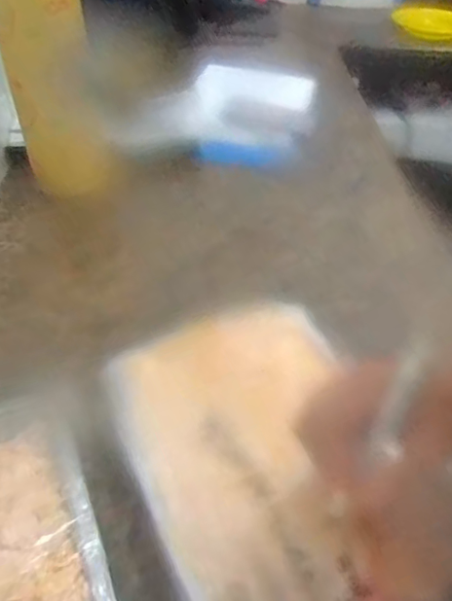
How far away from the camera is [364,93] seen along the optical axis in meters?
1.261

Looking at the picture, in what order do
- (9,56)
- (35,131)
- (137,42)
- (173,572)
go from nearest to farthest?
(173,572), (9,56), (35,131), (137,42)

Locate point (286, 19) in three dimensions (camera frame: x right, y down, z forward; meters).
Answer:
(0.154, -0.710, 1.332)

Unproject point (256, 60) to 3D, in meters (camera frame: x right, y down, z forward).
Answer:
(0.067, -0.518, 1.147)

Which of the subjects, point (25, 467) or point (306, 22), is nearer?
point (25, 467)

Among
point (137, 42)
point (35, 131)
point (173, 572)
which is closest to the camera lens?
point (173, 572)

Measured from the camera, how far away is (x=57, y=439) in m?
0.462

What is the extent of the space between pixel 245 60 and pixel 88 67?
19.31 inches

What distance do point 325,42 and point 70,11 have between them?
79.7cm

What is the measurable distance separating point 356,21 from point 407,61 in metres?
0.161

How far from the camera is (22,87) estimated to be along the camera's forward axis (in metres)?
0.707

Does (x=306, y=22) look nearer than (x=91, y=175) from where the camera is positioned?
No

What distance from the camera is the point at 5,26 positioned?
0.664m

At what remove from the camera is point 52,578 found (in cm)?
36.6

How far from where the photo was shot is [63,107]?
29.59 inches

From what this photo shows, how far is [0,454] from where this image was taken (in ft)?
1.488

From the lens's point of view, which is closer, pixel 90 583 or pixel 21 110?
pixel 90 583

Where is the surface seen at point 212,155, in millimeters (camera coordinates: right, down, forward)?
(-21, -249, 919)

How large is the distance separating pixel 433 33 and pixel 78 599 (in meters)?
1.376

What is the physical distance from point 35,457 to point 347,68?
1139mm

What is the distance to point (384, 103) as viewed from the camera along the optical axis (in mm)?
1258

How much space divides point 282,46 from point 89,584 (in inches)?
46.87

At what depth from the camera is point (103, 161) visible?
816 millimetres
